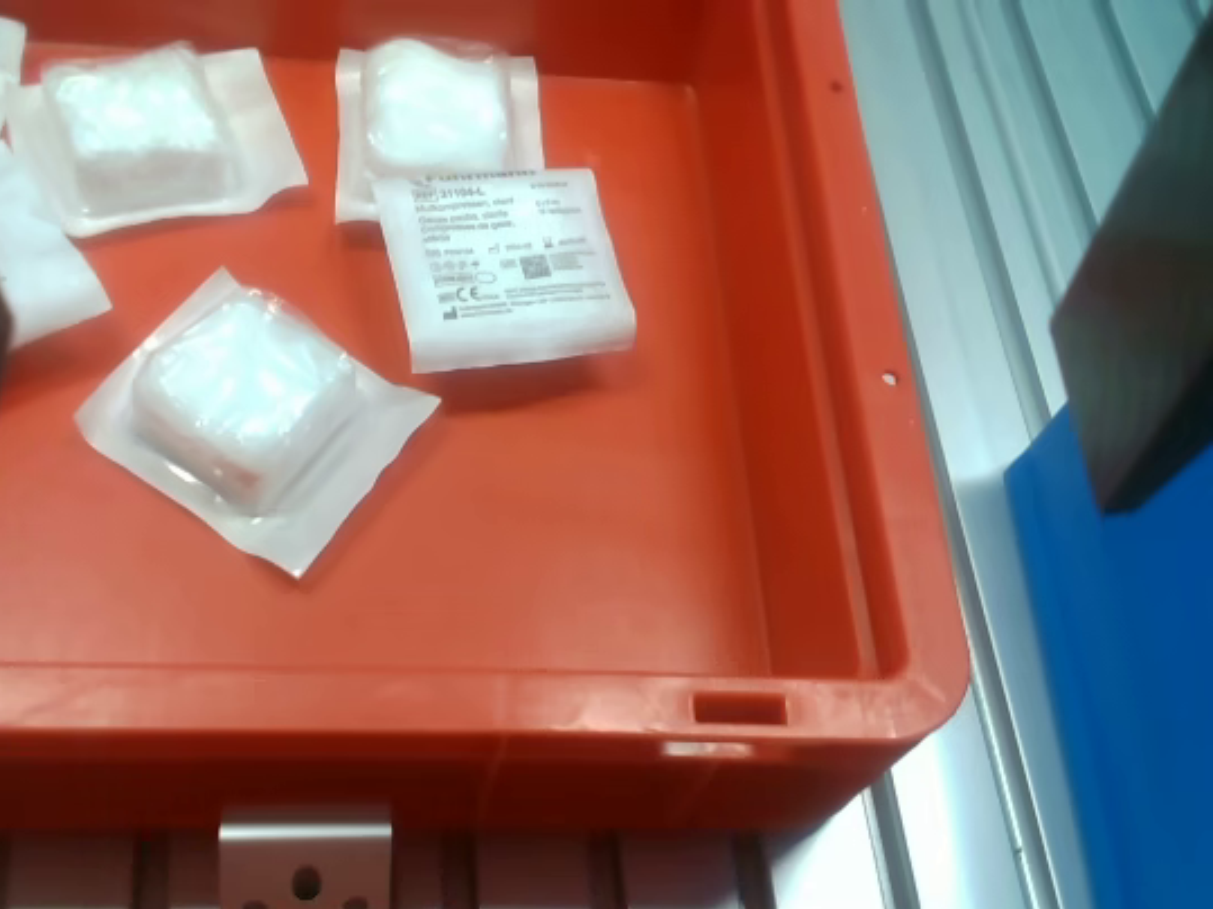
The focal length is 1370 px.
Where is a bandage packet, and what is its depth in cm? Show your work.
Pixel: (235, 410)
Endpoints: (187, 510), (314, 327)
Size in the image = sqrt((314 - 187)**2 + (510 - 327)**2) = 223 px
Actual size ~ 6.5 cm
Depth = focal length * actual size / size in the image = 1370 * 6.5 / 223 = 39.9 cm
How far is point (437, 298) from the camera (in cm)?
40.8
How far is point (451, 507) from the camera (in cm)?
41.2
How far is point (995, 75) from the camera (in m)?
0.532
